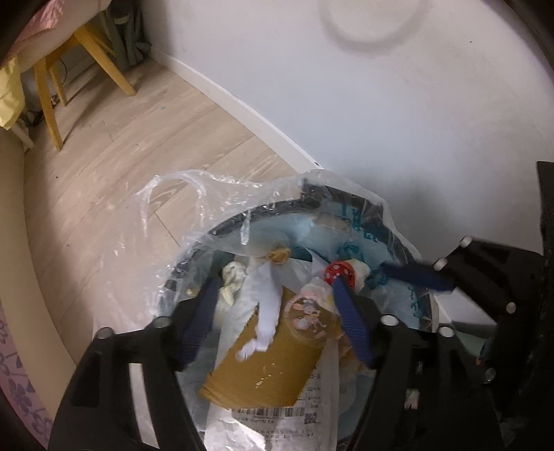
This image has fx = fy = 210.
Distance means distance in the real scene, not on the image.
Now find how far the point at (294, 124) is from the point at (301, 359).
415 mm
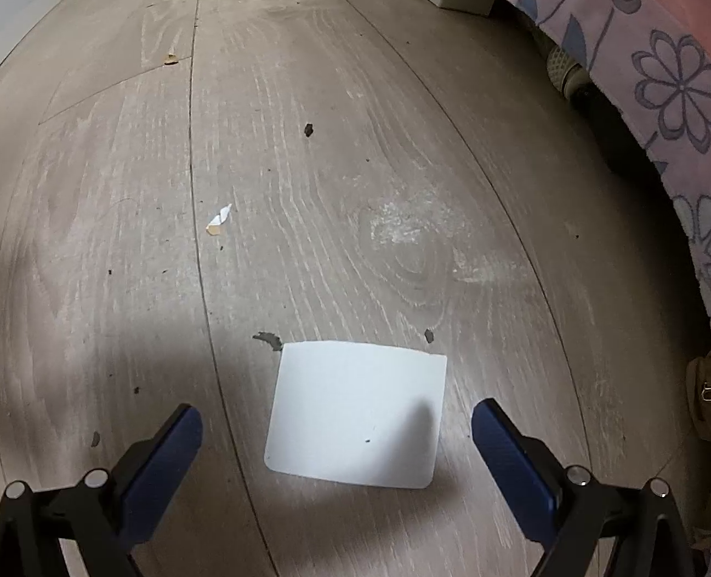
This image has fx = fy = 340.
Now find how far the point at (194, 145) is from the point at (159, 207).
55 mm
